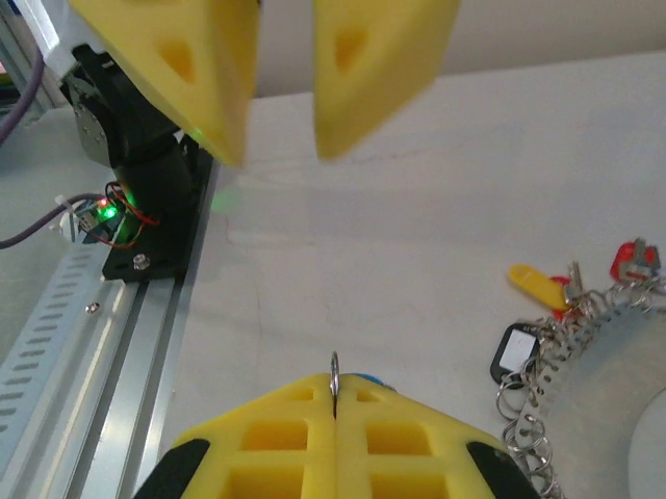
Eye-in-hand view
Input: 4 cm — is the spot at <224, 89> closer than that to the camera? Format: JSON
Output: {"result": false}
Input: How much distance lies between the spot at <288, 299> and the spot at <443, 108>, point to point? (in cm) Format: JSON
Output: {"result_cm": 34.7}
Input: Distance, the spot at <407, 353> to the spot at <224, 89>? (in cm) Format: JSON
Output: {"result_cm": 23.1}
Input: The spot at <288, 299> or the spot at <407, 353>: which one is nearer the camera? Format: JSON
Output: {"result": "spot at <407, 353>"}
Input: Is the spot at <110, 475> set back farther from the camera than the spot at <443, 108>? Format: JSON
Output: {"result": false}
